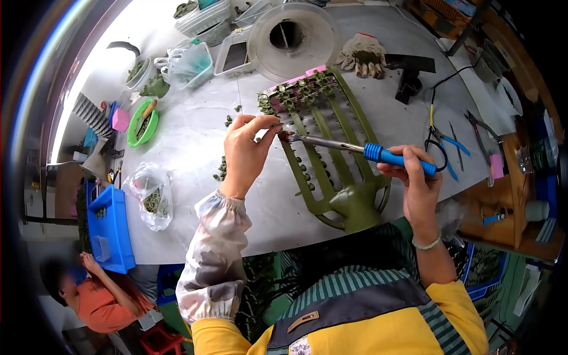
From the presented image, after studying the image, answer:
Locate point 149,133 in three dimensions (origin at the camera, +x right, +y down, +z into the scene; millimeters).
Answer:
(-522, -191, 493)

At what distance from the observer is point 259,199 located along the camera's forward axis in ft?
1.376

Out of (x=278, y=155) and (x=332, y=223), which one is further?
(x=278, y=155)

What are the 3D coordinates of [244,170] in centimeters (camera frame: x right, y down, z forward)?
(-7.4, -2.4, 27.4)

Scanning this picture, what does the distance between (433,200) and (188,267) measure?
1.339 ft

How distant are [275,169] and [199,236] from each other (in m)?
0.225

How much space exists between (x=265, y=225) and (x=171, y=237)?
0.328m

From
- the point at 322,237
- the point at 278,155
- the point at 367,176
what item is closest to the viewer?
the point at 367,176

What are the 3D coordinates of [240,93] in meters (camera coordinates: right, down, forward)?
(-0.155, -0.272, 0.471)

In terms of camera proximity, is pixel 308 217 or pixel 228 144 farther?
pixel 308 217

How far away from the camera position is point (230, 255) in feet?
0.975

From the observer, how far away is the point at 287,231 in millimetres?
403

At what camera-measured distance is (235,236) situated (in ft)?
0.972

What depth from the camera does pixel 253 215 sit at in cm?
41.7

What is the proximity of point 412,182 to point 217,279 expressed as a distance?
0.335 metres

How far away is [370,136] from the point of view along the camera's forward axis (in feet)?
1.078

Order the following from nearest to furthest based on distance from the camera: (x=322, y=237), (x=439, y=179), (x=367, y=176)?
(x=439, y=179) → (x=367, y=176) → (x=322, y=237)

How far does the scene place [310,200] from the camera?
0.342m

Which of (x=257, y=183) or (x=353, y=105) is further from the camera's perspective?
(x=257, y=183)

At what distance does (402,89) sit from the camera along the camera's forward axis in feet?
1.131

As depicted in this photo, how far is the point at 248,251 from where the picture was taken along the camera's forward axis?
1.359ft

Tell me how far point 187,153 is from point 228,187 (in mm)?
313

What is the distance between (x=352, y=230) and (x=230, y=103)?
45.8cm
